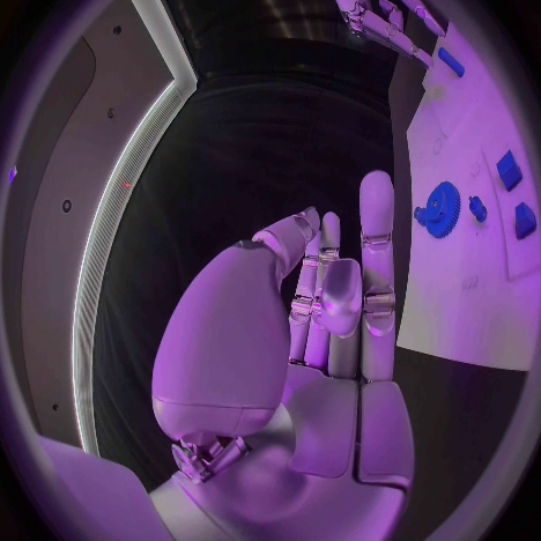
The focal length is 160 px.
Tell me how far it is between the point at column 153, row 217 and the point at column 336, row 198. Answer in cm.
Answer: ~101.1 cm
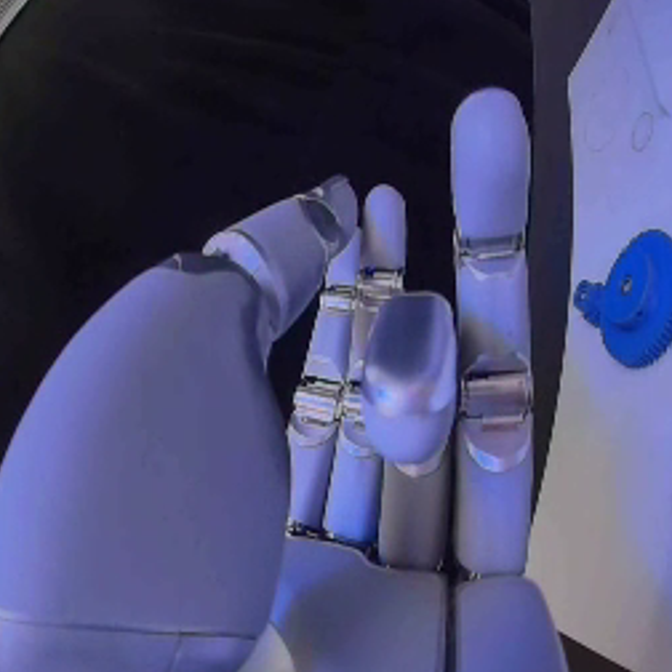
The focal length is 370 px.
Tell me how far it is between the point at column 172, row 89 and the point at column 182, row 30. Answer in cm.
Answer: ~16.2 cm
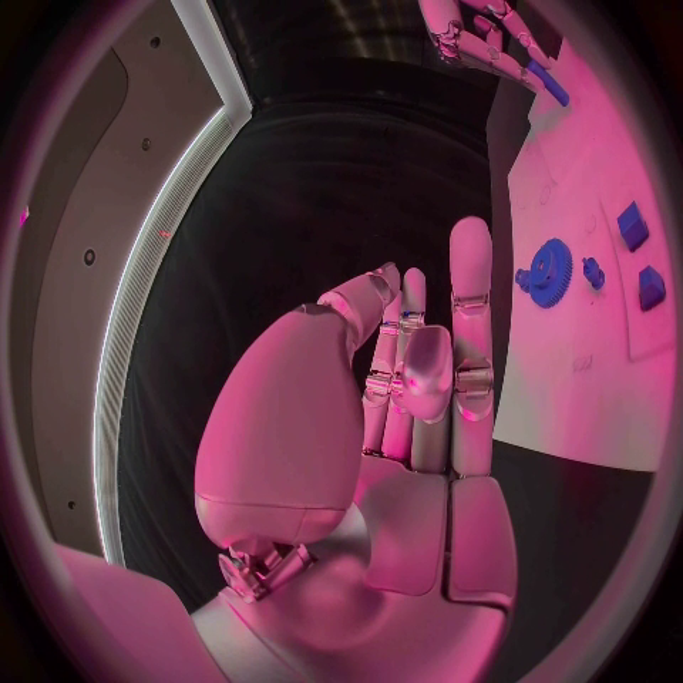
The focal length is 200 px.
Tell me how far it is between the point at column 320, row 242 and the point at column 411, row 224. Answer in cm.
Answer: ~31.6 cm
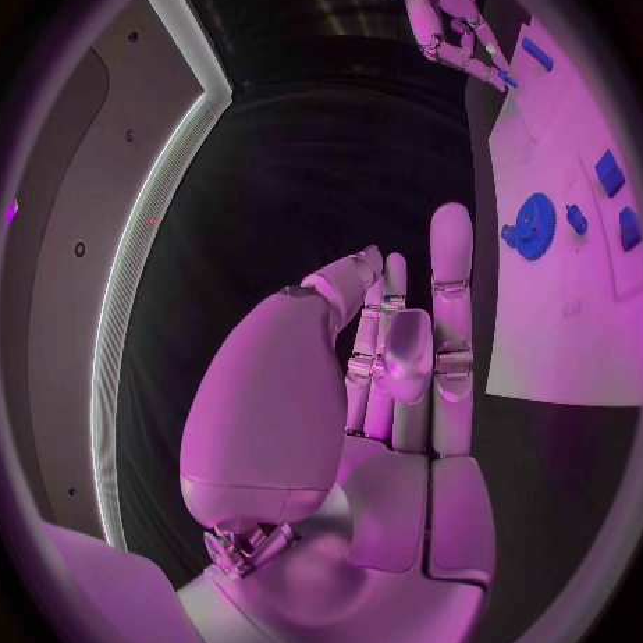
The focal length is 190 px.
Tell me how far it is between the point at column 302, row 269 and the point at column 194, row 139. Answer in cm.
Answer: ~130.2 cm
